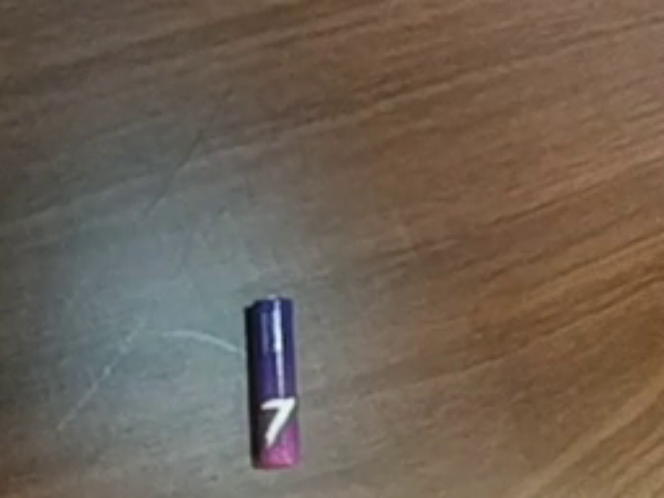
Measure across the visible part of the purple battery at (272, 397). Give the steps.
Real span ≈ 4.4 cm
Opposite edges: (269, 298), (275, 467)
Span in the image = √((275 − 269)² + (467 − 298)²) = 169 px
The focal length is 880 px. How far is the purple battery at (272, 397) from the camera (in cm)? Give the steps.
Depth = focal length × real span / span in the image = 880 × 4.4 / 169 = 22.9 cm
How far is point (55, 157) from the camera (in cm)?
23.2
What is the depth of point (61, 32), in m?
0.244
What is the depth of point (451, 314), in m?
0.243
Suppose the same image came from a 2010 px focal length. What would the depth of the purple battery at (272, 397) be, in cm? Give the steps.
Depth = focal length × real span / span in the image = 2010 × 4.4 / 169 = 52.3 cm
